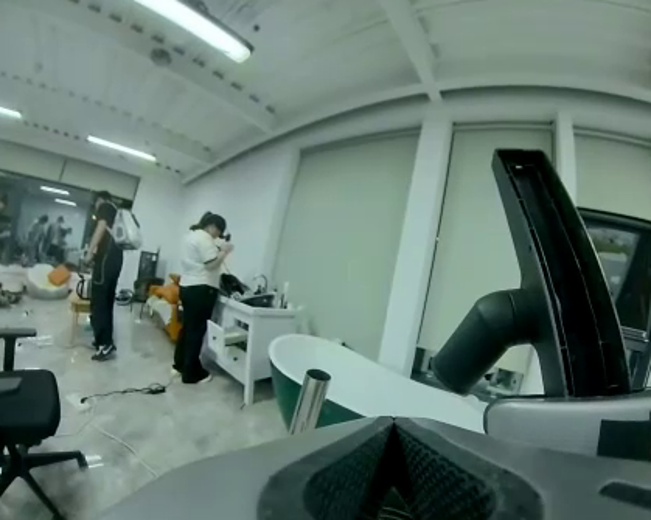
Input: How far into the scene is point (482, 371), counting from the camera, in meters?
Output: 0.11
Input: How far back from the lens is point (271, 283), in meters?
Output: 2.65
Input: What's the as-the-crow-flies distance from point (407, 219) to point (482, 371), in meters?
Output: 1.61
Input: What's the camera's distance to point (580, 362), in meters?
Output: 0.07
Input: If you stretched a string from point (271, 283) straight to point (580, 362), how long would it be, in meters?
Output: 2.69
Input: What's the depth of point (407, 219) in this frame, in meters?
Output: 1.60
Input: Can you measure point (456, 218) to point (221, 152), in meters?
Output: 3.71
